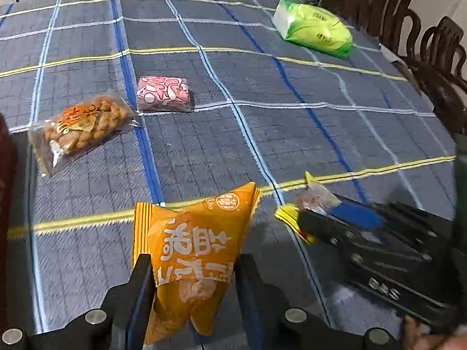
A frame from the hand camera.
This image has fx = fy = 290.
Operator: From the camera's view, is the claim 'the blue plaid-clothed worktop at column 290, row 135 is not right of the orange snack pouch at column 193, row 246' mistaken?
Robot: yes
Operator: Suppose the robot spins its wrist half a turn around the camera's viewing axis. Would the pink patterned wrapped block at column 164, row 94 then appear right or left of the blue plaid-clothed worktop at column 290, row 135?
Robot: right
